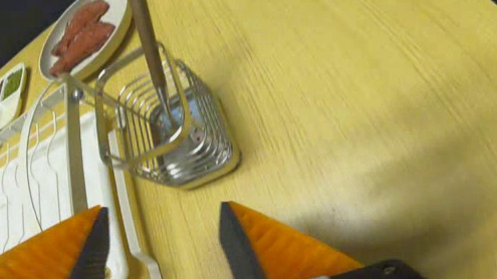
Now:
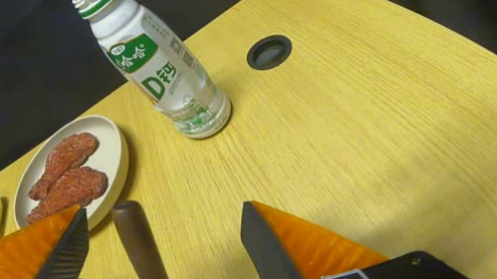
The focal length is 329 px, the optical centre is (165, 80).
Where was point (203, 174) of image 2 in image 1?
[185, 13]
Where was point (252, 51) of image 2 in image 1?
out of view
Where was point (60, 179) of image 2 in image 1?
[78, 35]
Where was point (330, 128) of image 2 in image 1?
out of view
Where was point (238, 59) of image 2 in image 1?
out of view
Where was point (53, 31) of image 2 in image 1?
out of view
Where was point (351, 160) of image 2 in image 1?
out of view
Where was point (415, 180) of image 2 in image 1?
[327, 6]
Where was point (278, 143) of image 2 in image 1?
out of view
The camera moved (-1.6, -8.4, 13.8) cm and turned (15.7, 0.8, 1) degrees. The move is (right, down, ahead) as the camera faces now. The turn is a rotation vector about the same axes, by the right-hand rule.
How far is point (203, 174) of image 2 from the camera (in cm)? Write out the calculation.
In image 1: (185, 13)
Lens distortion: too large to triangulate
Depth by eye: about 29.7 cm
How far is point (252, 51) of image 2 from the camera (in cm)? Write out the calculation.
In image 1: out of view, so can't triangulate
Depth by eye: about 38.8 cm
